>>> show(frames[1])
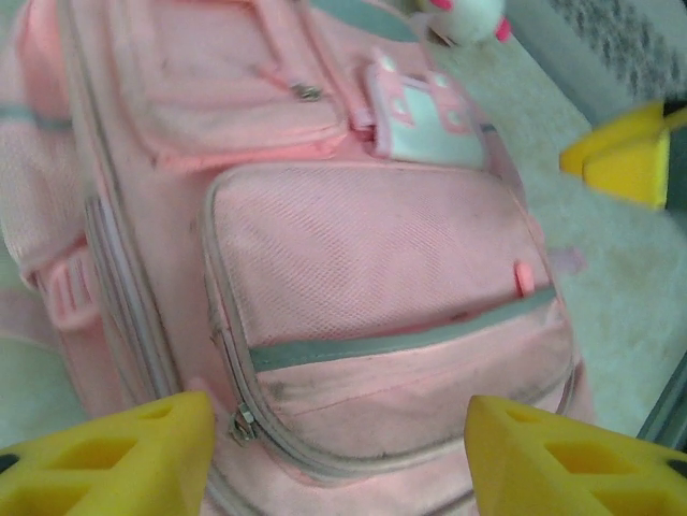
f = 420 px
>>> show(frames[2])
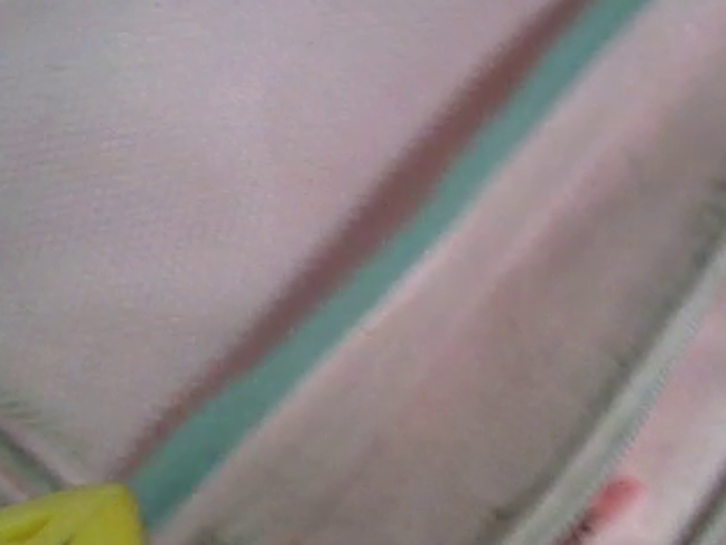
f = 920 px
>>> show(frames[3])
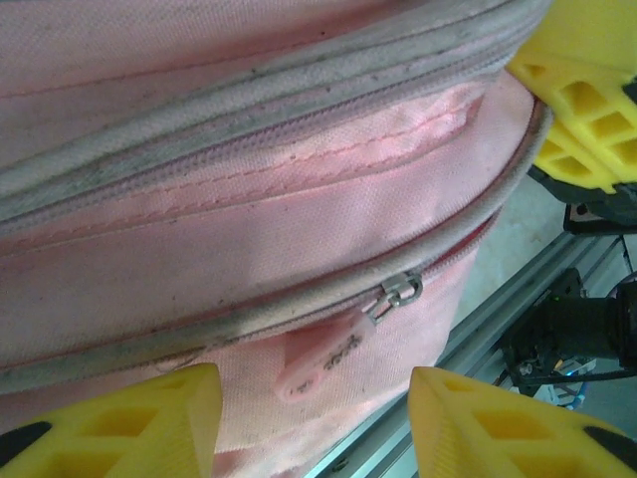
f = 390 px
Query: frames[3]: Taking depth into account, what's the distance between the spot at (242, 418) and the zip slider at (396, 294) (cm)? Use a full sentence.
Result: The estimated distance from the zip slider at (396, 294) to the spot at (242, 418) is 5.1 centimetres.
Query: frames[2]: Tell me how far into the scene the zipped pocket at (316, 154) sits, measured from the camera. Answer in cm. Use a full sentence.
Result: The zipped pocket at (316, 154) lies at roughly 17.1 centimetres from the camera.
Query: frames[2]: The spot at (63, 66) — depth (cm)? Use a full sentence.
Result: The spot at (63, 66) appears at a camera distance of 17.0 centimetres.
